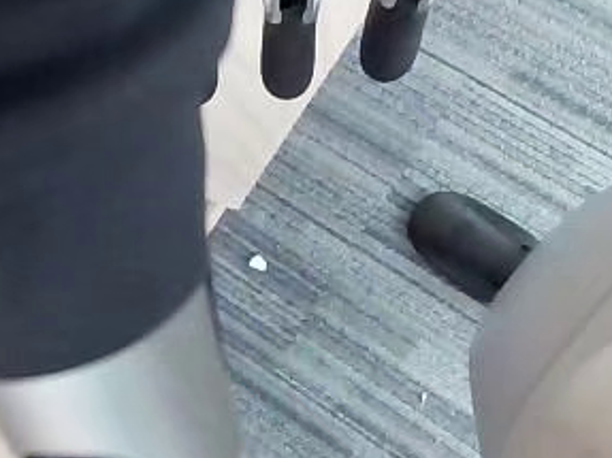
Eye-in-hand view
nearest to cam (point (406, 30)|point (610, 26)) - Point (406, 30).
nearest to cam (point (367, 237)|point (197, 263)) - Point (197, 263).
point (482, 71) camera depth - 61.0 centimetres.
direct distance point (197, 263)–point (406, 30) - 14.1 centimetres.
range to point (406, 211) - 60.7 centimetres.
